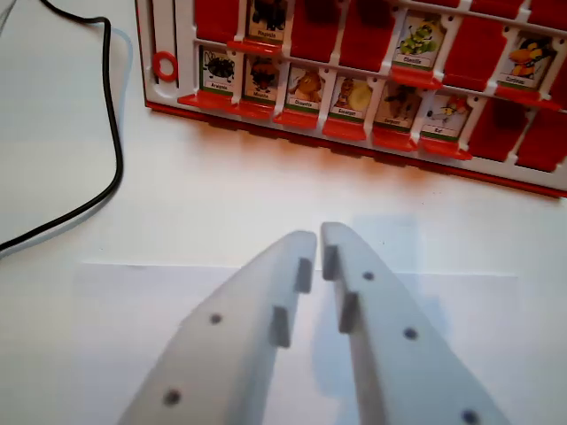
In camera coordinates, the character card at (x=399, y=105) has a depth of 20.5 centimeters.
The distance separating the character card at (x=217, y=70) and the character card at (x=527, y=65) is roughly 19.3 centimeters.
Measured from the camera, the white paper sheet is 19.9 centimeters away.
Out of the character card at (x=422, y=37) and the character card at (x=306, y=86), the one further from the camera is the character card at (x=306, y=86).
